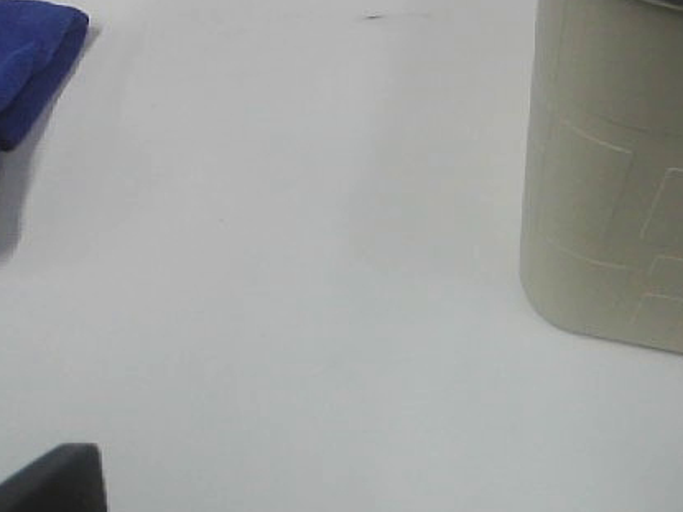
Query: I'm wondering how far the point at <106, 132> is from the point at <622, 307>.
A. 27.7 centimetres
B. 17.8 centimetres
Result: A.
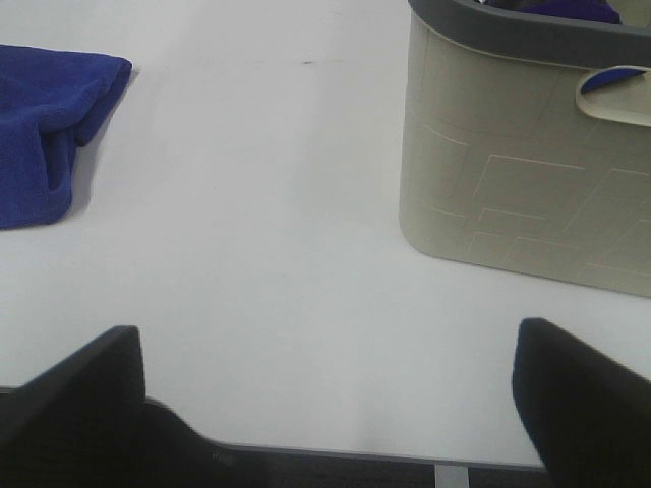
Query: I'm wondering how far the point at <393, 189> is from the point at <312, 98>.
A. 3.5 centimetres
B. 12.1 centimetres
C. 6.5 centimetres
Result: B.
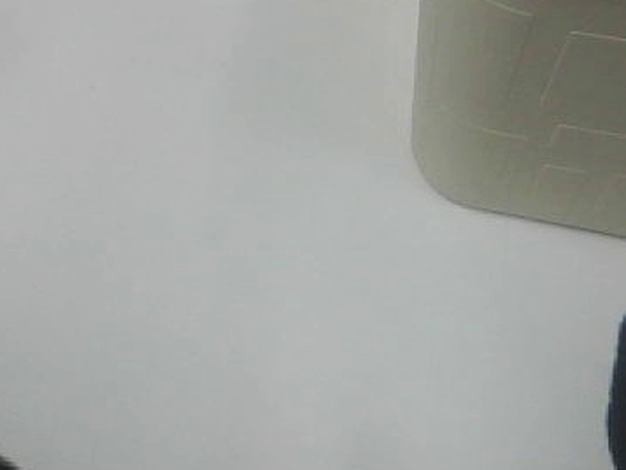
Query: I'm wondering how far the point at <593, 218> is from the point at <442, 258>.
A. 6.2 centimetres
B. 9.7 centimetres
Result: A.
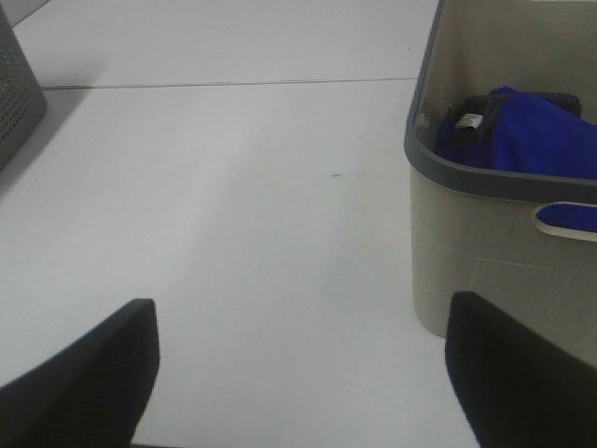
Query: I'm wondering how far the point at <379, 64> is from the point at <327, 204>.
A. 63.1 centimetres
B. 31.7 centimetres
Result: B.
